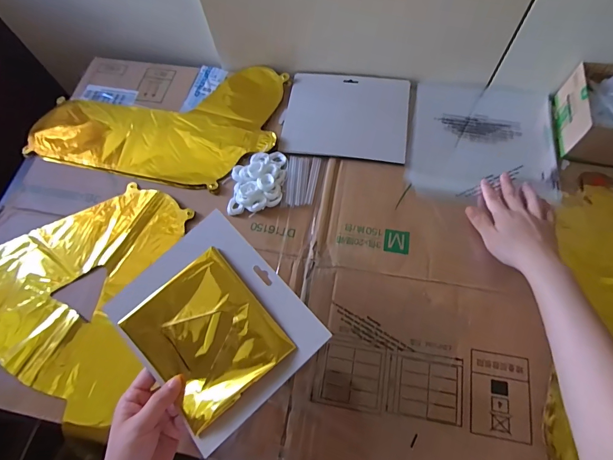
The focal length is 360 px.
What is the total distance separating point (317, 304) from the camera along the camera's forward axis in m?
0.464

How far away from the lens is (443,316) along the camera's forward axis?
17.86 inches

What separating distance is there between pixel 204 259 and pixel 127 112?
1.208 feet

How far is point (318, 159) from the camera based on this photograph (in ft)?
1.814

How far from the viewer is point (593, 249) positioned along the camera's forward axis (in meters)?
0.486

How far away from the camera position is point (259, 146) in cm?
55.4

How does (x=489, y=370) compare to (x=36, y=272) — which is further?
(x=36, y=272)

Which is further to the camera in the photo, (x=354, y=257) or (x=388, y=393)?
(x=354, y=257)

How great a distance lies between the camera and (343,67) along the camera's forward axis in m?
0.654

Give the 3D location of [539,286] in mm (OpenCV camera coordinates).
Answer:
(264, 63, 408)

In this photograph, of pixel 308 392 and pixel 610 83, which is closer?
pixel 308 392

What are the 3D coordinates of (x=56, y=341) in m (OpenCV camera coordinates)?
(-0.319, 0.141, 0.460)

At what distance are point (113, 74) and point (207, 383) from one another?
59.0 cm

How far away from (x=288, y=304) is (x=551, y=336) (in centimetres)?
28.4

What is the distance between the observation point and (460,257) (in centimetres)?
48.3

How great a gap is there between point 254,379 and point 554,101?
24.13 inches

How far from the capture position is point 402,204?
516 millimetres

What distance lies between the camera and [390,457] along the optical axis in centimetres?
40.2

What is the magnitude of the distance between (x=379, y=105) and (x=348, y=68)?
0.126 m

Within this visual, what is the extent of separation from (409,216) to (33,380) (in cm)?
53.2

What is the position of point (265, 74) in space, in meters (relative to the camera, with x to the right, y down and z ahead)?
(-0.070, -0.266, 0.619)
